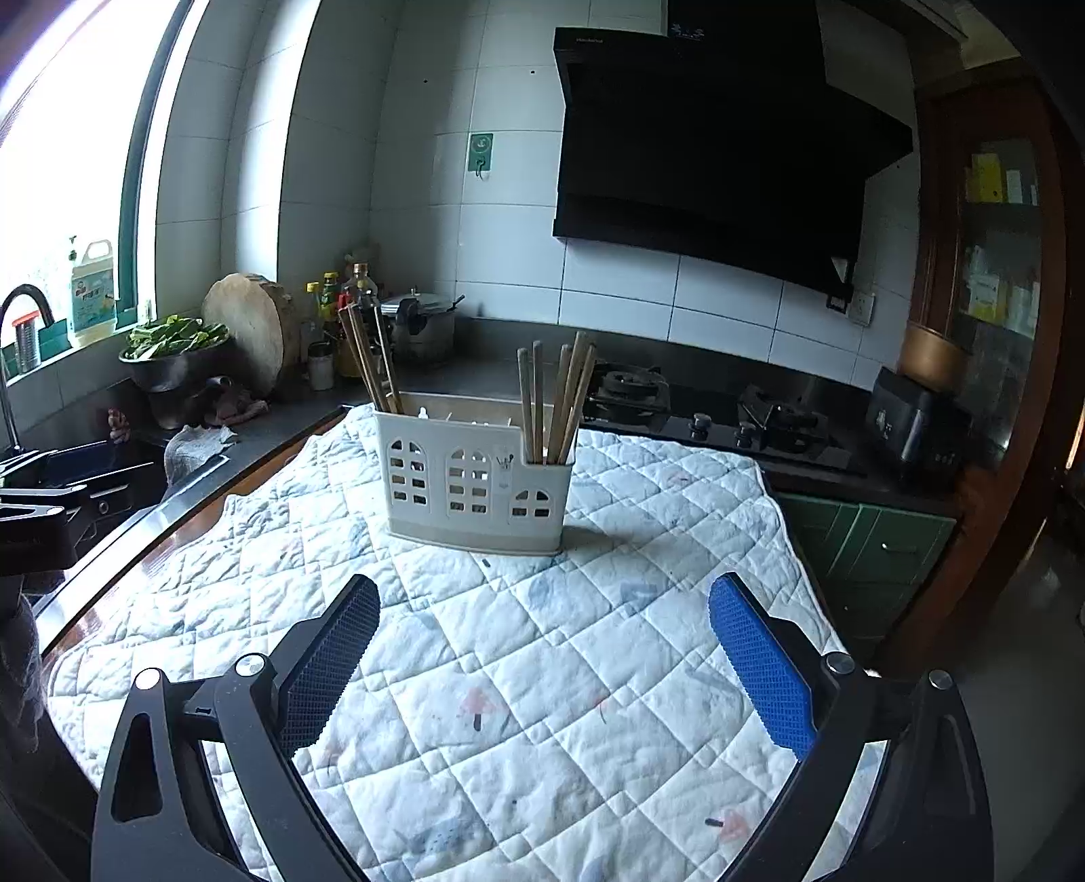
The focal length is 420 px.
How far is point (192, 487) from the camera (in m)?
0.478
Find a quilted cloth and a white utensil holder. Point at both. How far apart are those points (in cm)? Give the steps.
Quilted cloth: pixel (533, 718), depth ≈ 26.0 cm
White utensil holder: pixel (461, 485), depth ≈ 38.8 cm
Difference in the image plane ≈ 17.6 cm
Depth difference = 38.8 - 26.0 = 12.8 cm
Straight-line distance = sqrt(difference in the image plane^2 + depth difference^2) = sqrt(17.6^2 + 12.8^2) = 21.8 cm
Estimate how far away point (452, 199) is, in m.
1.058
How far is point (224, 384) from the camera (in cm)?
59.7
